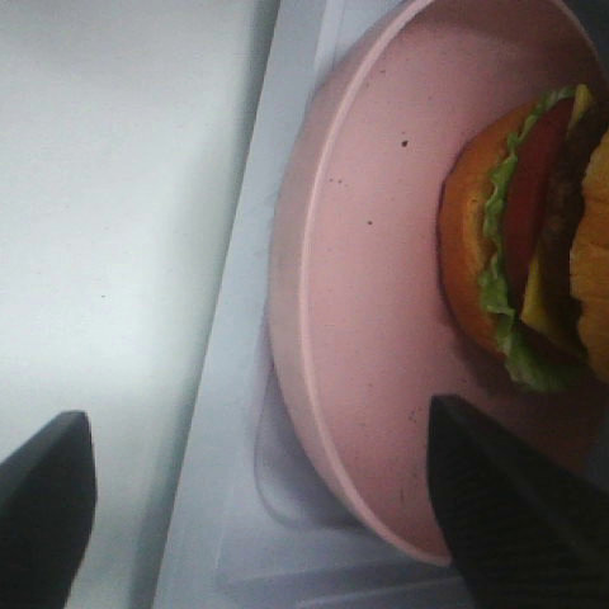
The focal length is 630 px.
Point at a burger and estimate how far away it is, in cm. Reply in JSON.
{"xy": [548, 221], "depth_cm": 21.7}
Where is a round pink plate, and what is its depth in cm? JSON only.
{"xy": [368, 343], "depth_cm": 23.7}
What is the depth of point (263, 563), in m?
0.221
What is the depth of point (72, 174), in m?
0.200
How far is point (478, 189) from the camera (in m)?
0.234
